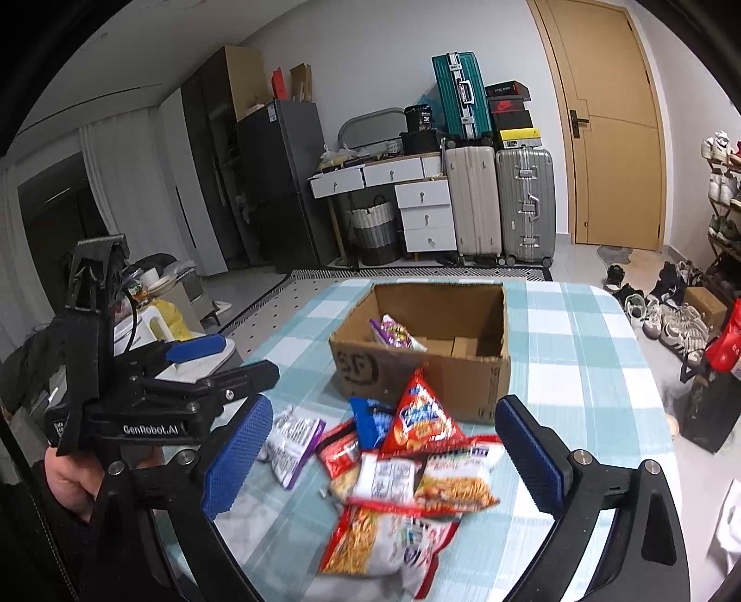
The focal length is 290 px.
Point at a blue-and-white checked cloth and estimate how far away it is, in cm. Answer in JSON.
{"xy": [582, 377], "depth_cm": 31.1}
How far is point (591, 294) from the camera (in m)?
0.47
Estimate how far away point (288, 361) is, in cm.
48.5
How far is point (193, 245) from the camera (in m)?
2.65
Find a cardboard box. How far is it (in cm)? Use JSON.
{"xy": [459, 320], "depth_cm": 40.7}
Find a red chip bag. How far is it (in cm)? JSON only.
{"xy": [423, 427], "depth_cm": 24.4}
